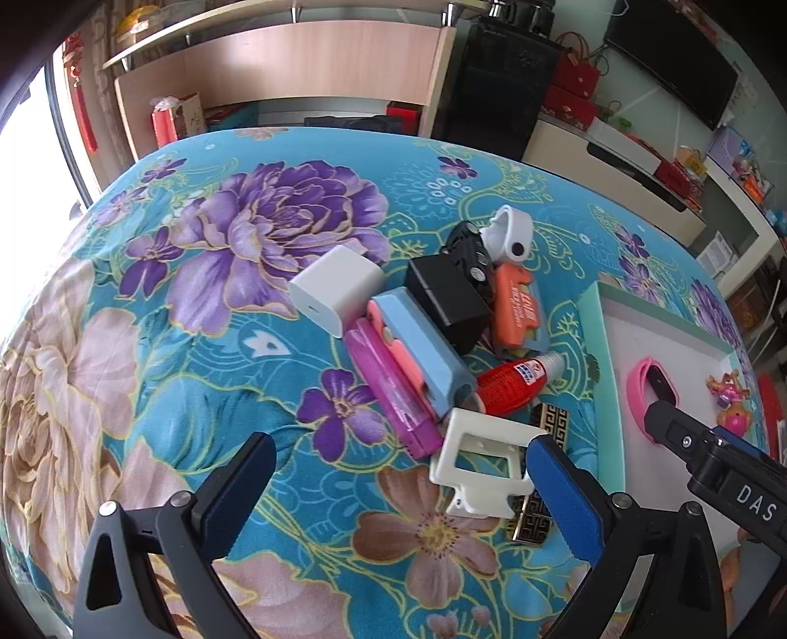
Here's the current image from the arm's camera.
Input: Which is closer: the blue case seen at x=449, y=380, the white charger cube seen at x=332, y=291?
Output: blue case
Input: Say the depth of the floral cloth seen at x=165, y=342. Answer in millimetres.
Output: 151
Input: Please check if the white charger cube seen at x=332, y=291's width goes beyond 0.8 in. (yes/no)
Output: Yes.
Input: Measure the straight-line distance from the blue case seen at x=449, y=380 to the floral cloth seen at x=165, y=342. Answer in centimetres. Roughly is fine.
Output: 17
